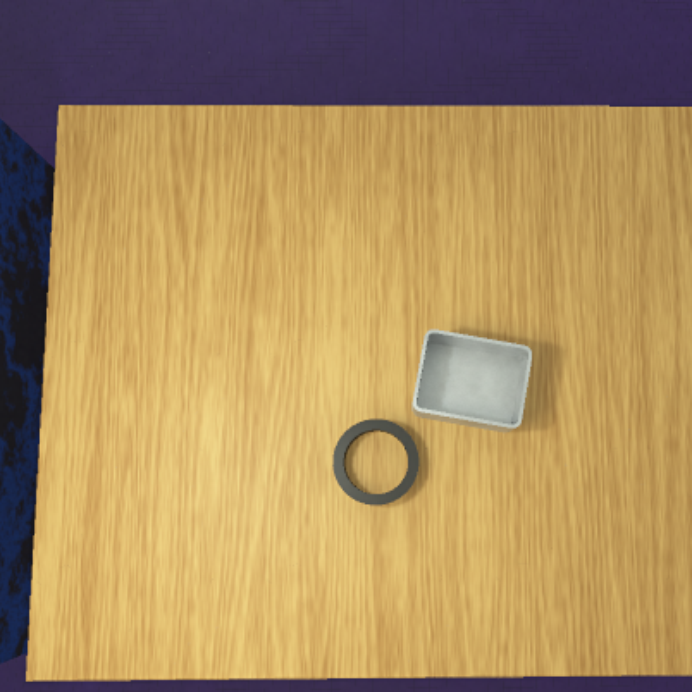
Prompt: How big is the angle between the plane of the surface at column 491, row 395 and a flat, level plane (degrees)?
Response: 0°

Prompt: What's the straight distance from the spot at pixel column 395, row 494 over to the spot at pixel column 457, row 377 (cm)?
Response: 16.2 centimetres

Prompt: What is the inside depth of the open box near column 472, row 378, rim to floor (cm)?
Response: 5.5 centimetres

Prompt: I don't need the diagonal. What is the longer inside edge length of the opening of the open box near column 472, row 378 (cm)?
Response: 11.7 centimetres

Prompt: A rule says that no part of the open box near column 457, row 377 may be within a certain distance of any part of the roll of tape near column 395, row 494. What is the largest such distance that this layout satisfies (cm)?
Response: 2.3 centimetres

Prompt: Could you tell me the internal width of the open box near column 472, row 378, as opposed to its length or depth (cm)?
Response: 8.9 centimetres

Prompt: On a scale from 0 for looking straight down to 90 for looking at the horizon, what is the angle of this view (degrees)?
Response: 13°

